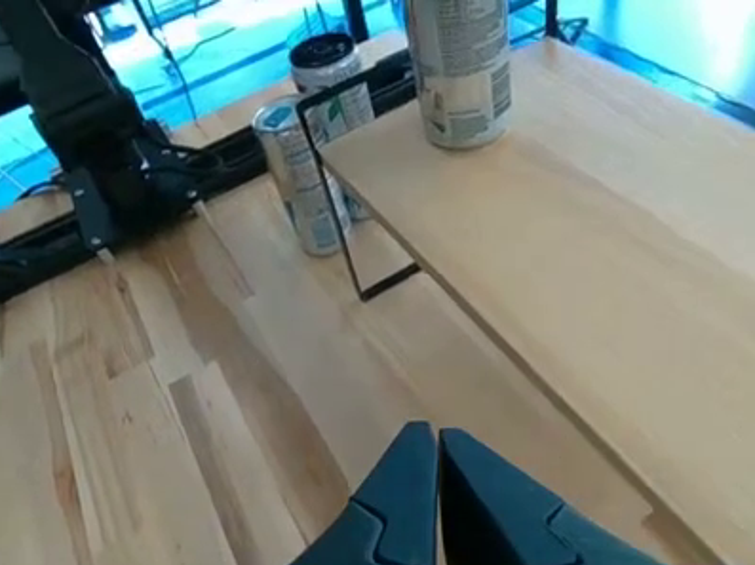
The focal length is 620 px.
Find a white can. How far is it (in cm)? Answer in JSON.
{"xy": [274, 124], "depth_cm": 48.1}
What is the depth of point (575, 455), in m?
0.401
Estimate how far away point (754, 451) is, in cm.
22.8
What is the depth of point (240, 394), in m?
0.488
